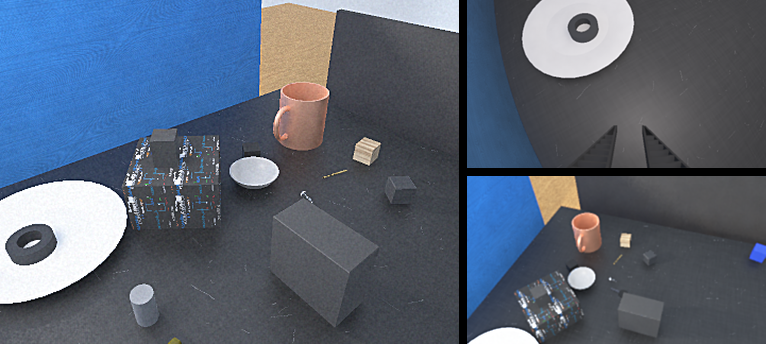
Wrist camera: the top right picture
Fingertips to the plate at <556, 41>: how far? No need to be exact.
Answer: 10 inches
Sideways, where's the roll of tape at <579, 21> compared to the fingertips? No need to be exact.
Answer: left by 4 inches
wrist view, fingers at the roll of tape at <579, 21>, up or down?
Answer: up
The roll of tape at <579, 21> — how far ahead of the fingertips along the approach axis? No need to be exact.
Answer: 7 inches
